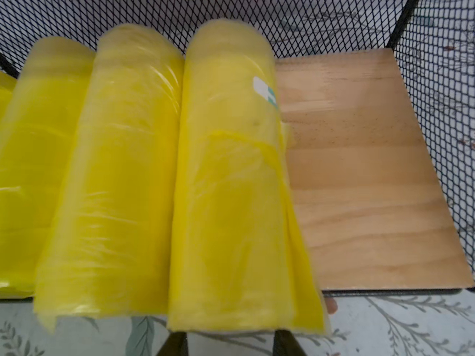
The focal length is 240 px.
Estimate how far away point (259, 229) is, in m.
0.082
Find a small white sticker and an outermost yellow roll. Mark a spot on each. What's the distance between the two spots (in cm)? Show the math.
Small white sticker: pixel (264, 89), depth ≈ 10.5 cm
Outermost yellow roll: pixel (228, 185), depth ≈ 8.7 cm
Gap in the image plane ≈ 4.3 cm
Depth gap = 10.5 - 8.7 = 1.8 cm
Straight-line distance = √(gap in the image plane² + depth gap²) = √(4.3² + 1.8²) = 4.7 cm
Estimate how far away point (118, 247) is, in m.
0.086
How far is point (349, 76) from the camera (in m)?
0.161
